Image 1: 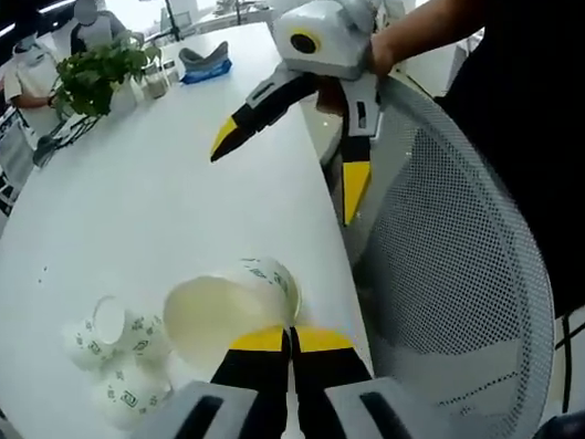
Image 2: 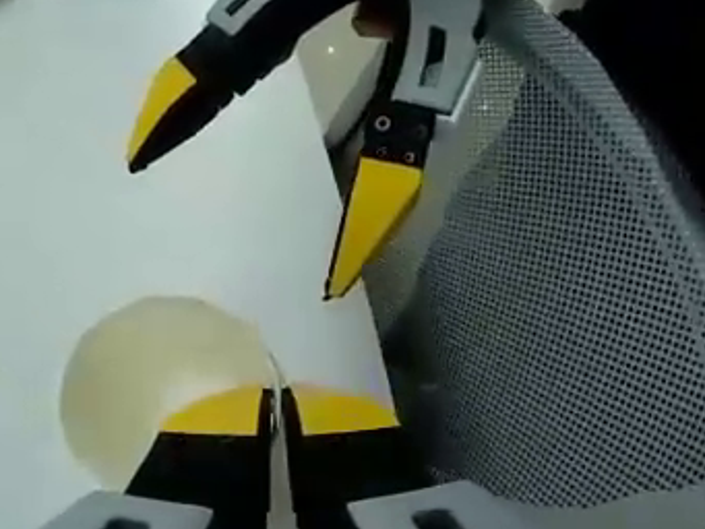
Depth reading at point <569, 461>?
Seen from the camera, point <569, 461> lies at a depth of 0.218m.

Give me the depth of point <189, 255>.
The z-distance from the camera to point <189, 255> is 0.285m.

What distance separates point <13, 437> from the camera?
In this image, the depth of point <13, 437> is roughly 0.202m.

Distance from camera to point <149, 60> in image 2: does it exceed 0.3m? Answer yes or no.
yes

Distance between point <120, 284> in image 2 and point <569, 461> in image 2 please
Going straight from point <120, 284> in image 2 to point <569, 461> in image 2 covers 0.307m.

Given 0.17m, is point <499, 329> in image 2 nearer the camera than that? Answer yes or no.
no

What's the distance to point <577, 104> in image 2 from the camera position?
Point <577, 104> in image 2 has a depth from the camera of 0.202m.

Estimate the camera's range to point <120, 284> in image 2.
Point <120, 284> in image 2 has a depth from the camera of 0.266m.

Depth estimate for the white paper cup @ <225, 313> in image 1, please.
The camera sees the white paper cup @ <225, 313> in image 1 at a depth of 0.097m.

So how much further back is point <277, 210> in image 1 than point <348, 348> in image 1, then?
From the viewpoint, point <277, 210> in image 1 is farther than point <348, 348> in image 1 by approximately 0.245m.

